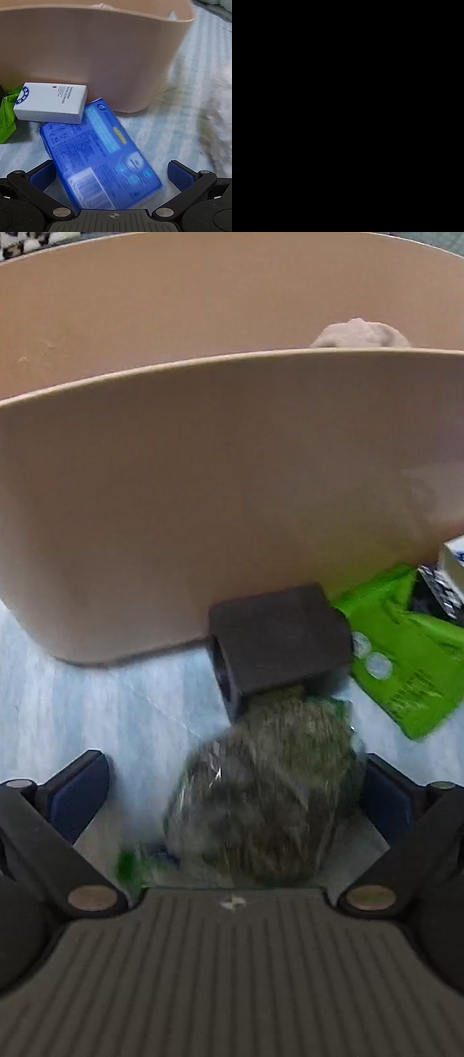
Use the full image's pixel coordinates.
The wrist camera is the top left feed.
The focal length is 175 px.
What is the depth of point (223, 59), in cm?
28.2
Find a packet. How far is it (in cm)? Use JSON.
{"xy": [99, 156], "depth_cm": 13.0}
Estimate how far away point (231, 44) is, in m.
0.329
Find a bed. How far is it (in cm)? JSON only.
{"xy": [161, 121], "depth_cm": 18.8}
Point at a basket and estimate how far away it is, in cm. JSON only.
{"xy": [68, 50], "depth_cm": 11.7}
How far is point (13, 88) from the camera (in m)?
0.168
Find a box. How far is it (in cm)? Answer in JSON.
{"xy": [51, 103], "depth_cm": 13.3}
